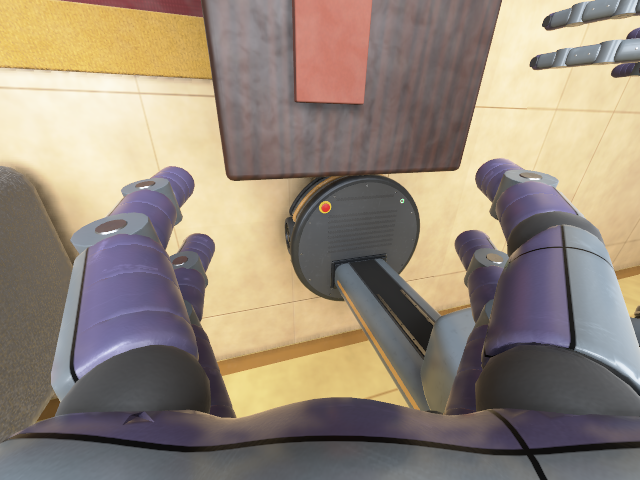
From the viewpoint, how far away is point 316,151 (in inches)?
19.88

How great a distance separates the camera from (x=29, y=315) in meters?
0.75

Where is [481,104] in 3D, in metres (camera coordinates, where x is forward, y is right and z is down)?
(1.237, 0.796, -0.668)

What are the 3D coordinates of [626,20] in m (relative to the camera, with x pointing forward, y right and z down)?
(1.276, 1.558, -1.116)

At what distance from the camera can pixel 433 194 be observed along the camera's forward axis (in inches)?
54.50

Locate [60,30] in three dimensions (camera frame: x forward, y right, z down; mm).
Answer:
(724, -749, -605)

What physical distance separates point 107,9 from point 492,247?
1152 mm

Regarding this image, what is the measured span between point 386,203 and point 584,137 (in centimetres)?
153.0

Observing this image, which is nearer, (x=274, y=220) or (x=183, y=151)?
(x=183, y=151)

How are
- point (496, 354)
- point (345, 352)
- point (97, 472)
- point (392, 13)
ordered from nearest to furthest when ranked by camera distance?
point (97, 472), point (496, 354), point (392, 13), point (345, 352)

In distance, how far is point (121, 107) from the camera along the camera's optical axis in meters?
0.85

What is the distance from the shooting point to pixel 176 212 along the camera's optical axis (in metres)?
0.12

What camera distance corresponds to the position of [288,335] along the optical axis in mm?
1514

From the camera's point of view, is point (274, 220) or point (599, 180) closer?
point (274, 220)

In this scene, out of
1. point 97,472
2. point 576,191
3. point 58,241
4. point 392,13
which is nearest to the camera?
point 97,472

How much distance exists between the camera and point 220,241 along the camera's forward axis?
3.752 feet

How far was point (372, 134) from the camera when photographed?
0.52 metres

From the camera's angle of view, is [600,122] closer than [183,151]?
No

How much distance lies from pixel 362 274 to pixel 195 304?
0.90m

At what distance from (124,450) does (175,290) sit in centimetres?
4.1

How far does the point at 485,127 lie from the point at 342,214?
96.7 centimetres

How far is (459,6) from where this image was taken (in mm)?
469

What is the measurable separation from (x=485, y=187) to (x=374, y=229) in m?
0.93
